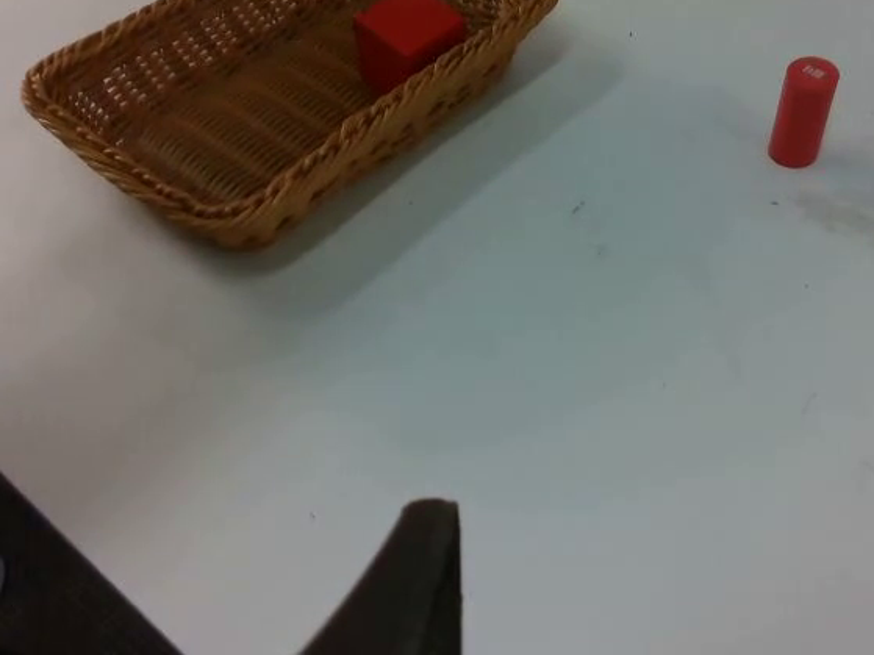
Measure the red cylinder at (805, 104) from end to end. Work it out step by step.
True size ≈ 6.4 cm
Opposite edges: (790, 166), (817, 58)
Apparent size = √((817 - 790)² + (166 - 58)²) = 111 px
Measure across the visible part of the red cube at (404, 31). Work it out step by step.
True size ≈ 6.6 cm
Opposite edges: (358, 62), (447, 3)
Apparent size = √((447 - 358)² + (62 - 3)²) = 107 px
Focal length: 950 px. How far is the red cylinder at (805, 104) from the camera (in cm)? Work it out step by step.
Distance = focal length · true size / apparent size = 950 · 6.4 / 111 = 54.8 cm
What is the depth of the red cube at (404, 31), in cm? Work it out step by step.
Distance = focal length · true size / apparent size = 950 · 6.6 / 107 = 58.6 cm
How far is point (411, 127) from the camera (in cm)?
57.8
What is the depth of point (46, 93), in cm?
55.2
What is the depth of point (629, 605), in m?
0.402
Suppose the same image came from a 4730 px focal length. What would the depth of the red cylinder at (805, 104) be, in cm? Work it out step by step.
Distance = focal length · true size / apparent size = 4730 · 6.4 / 111 = 272.7 cm
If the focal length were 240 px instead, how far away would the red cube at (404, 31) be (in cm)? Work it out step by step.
Distance = focal length · true size / apparent size = 240 · 6.6 / 107 = 14.8 cm
